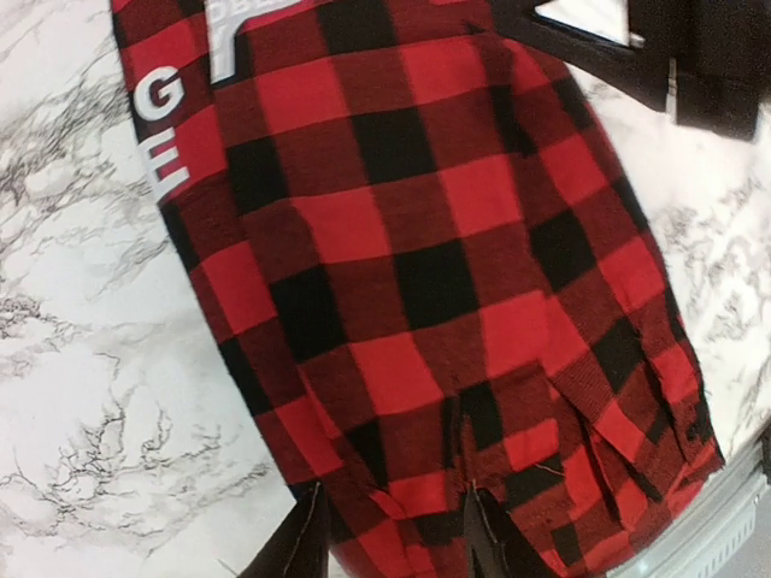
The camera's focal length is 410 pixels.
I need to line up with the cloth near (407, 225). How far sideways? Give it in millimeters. right by 6
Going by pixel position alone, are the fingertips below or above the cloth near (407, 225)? below
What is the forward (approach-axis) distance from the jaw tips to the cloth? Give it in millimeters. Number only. 128
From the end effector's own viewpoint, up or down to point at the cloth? up
